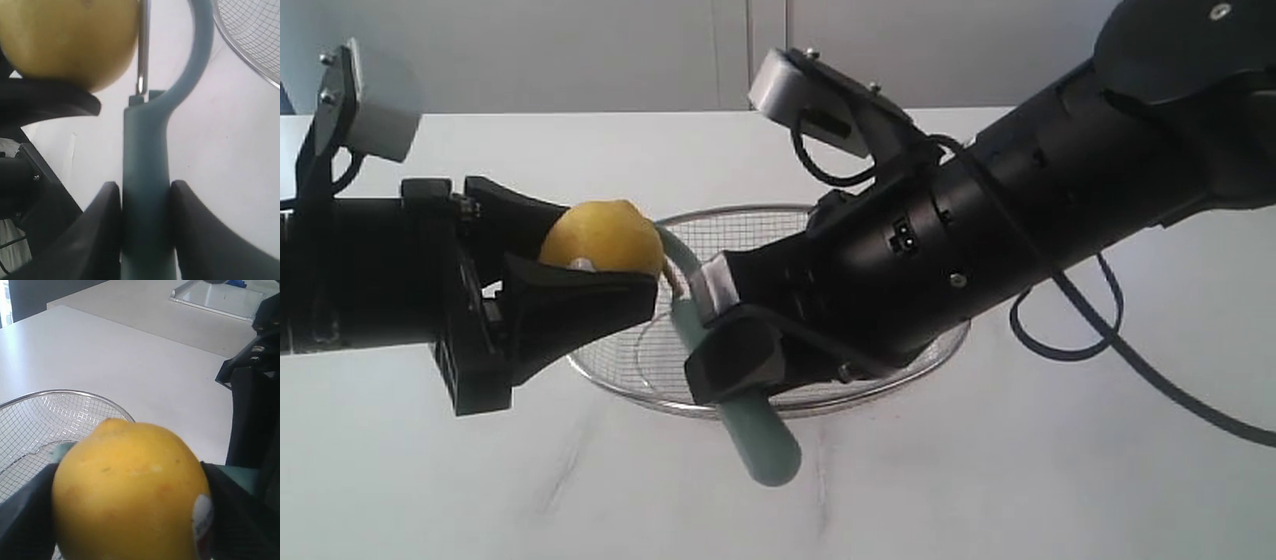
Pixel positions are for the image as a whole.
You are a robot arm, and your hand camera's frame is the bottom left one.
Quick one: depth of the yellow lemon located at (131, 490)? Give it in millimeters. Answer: About 83 mm.
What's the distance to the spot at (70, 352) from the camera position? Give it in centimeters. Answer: The camera is 60.0 cm from the spot at (70, 352).
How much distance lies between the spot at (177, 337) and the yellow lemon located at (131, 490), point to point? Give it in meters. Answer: Estimated: 0.703 m.
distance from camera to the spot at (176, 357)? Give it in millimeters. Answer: It's about 645 mm away.
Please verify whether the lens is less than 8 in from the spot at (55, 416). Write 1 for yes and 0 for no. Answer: 0
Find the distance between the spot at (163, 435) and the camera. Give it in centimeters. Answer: 10.3 cm.
